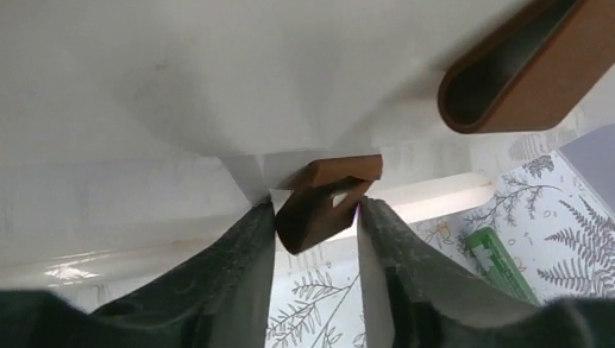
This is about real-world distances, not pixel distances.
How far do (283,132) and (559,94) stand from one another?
0.146ft

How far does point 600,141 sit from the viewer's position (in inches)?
18.26

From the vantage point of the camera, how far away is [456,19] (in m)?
0.07

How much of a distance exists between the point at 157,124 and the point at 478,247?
0.28 m

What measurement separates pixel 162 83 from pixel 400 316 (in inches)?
1.67

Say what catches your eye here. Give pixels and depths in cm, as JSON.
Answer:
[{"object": "green brick", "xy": [499, 265], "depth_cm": 31.4}, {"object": "small brown drawer handle", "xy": [328, 194], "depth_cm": 12.2}]

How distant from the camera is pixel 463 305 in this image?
71 mm

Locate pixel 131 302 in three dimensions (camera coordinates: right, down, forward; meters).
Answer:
(-0.025, 0.018, 0.074)

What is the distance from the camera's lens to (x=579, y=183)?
412mm

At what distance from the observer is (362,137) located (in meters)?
0.10

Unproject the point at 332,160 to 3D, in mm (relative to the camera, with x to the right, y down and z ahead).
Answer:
(6, -3, 112)

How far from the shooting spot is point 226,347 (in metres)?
0.07

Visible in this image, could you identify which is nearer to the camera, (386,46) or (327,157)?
(386,46)

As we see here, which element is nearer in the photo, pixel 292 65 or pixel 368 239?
pixel 292 65

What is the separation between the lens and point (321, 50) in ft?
0.21

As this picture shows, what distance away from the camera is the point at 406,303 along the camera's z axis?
72 mm

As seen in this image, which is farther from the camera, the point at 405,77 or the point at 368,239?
the point at 368,239

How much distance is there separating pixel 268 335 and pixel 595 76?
203mm
